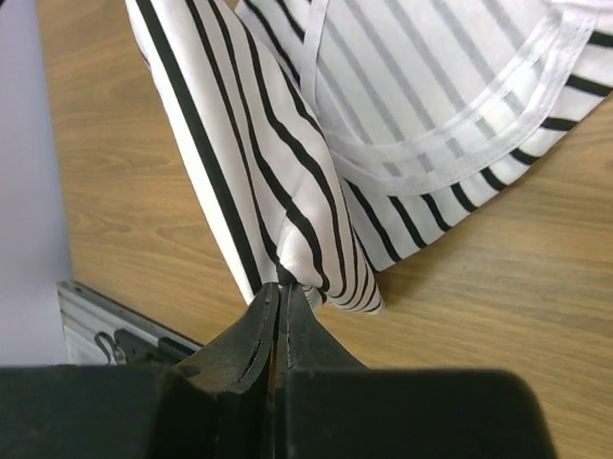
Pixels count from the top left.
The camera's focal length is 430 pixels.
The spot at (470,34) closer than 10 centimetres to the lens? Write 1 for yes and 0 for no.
0
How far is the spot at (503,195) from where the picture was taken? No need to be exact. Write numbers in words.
twenty-two centimetres
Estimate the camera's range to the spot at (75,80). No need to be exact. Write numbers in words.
forty-nine centimetres
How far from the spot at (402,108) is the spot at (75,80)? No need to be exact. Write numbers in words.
forty-two centimetres
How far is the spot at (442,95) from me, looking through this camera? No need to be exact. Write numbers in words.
twenty-three centimetres
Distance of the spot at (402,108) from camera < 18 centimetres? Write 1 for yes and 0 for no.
0
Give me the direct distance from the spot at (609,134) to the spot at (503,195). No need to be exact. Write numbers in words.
five centimetres
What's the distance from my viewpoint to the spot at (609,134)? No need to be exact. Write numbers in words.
eighteen centimetres
